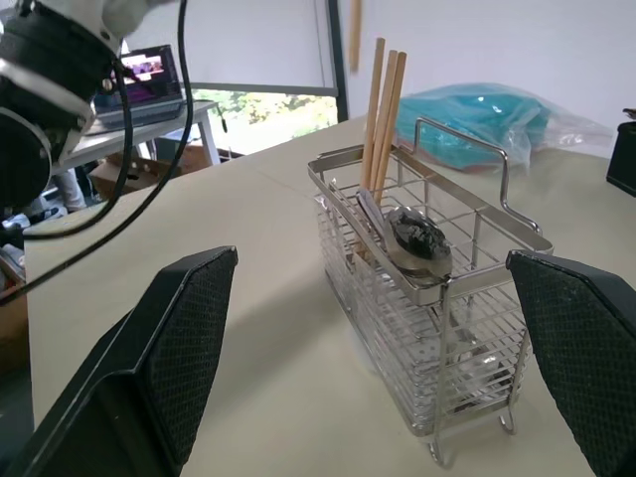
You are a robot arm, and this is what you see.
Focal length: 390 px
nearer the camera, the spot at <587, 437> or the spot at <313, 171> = the spot at <587, 437>
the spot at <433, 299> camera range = 19.5 centimetres
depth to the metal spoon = 19.1 centimetres
